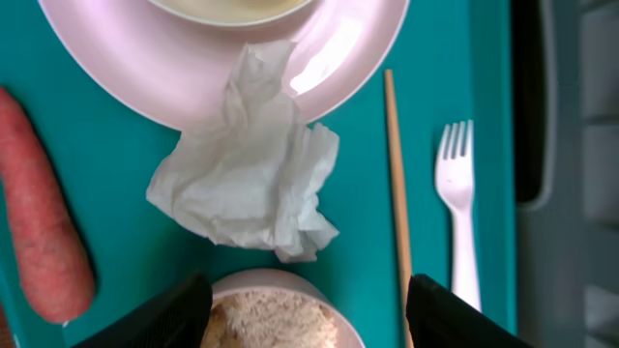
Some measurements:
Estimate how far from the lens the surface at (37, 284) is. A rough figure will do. Around 16 cm
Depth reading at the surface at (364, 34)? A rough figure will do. Around 18 cm
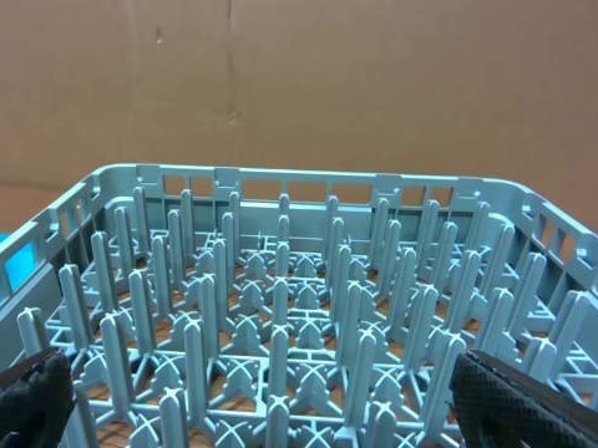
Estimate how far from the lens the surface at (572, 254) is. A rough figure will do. Around 39 cm
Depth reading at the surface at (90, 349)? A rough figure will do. Around 33 cm
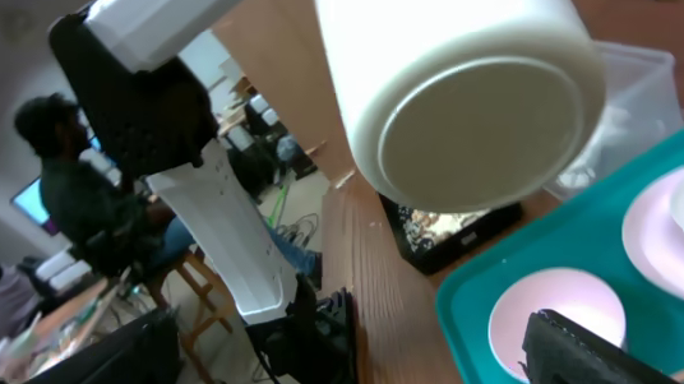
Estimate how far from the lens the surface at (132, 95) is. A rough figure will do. Around 32 cm
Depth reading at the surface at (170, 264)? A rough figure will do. Around 206 cm
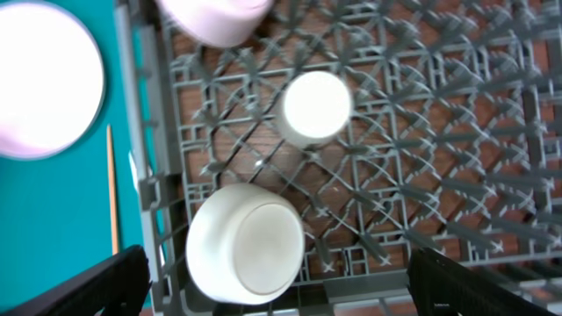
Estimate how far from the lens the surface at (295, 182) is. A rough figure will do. Around 35 cm
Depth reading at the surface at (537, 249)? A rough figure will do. Around 34 cm
